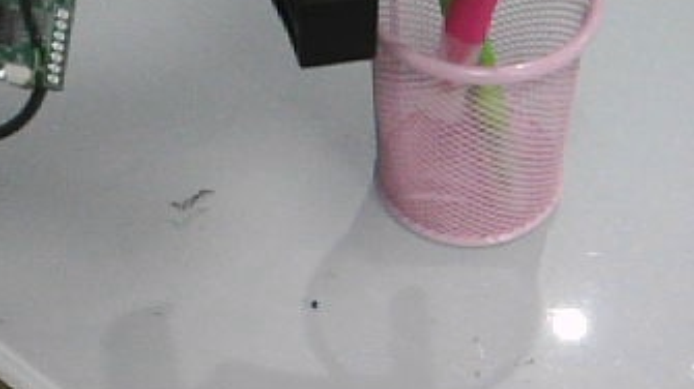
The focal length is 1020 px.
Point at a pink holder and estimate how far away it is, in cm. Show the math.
Position in the image: (471, 135)
Edges: (376, 84), (574, 84)
Size in the image = 574 − 376 = 198 px
Actual size ≈ 7.1 cm
Distance = focal length × actual size ÷ size in the image = 1020 × 7.1 ÷ 198 = 36.6 cm
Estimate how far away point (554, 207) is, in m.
0.433
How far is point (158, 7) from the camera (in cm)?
49.0
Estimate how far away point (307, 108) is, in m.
0.458
